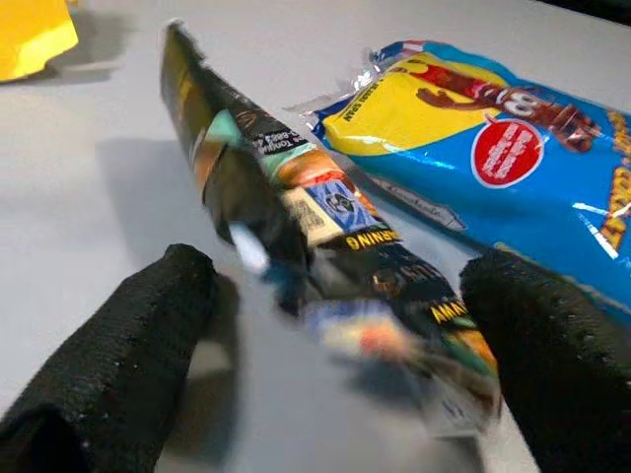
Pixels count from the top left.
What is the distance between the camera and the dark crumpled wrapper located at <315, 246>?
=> Approx. 8.5 centimetres
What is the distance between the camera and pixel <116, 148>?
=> Approx. 13.9 centimetres
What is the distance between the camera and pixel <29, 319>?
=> Approx. 9.1 centimetres
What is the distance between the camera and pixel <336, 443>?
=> Approx. 8.5 centimetres
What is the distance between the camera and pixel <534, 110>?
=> Approx. 13.2 centimetres
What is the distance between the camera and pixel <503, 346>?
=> Approx. 8.2 centimetres
